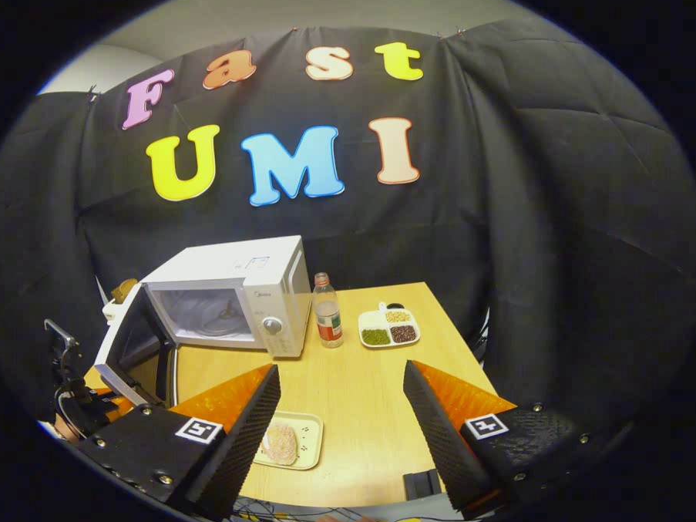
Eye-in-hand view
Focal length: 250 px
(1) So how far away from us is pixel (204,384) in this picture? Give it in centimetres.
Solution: 44.3 cm
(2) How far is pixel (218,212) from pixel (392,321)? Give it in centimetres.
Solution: 70.6 cm
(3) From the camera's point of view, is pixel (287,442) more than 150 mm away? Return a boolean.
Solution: True
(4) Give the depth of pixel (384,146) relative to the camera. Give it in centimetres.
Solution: 76.6 cm
